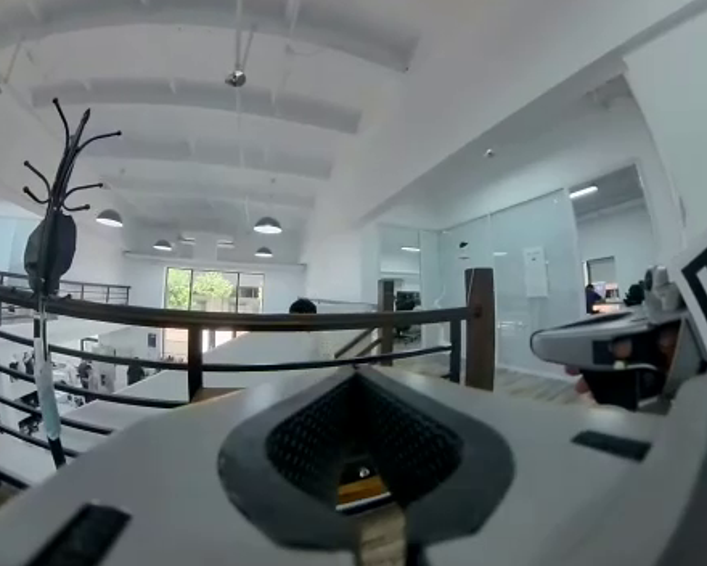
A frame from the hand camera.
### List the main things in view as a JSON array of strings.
["coat rack", "railing", "pendant lamps", "windows", "glass panels", "white ceiling", "dark gripper part", "pale surface", "handheld device"]

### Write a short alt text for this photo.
A bright, white-walled interior seen over a railing from an upper level.

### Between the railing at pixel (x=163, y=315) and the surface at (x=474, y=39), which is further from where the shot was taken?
the surface at (x=474, y=39)

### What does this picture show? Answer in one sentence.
It is a wide-angle view from an upper level of a bright white room, with a dark gripper part over a pale surface in front, a railing behind it, and a coat rack on the left.

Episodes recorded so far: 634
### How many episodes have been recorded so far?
634 episodes

